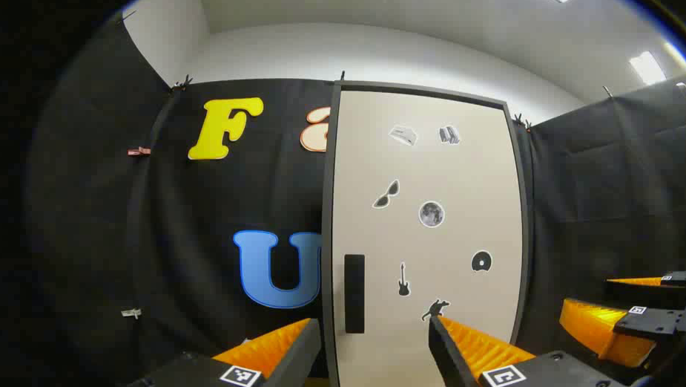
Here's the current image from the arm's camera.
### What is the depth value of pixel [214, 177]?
Approx. 0.792 m.

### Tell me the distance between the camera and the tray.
No tray in view.

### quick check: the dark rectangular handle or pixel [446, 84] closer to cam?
The dark rectangular handle.

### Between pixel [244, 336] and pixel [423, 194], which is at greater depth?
Pixel [244, 336].

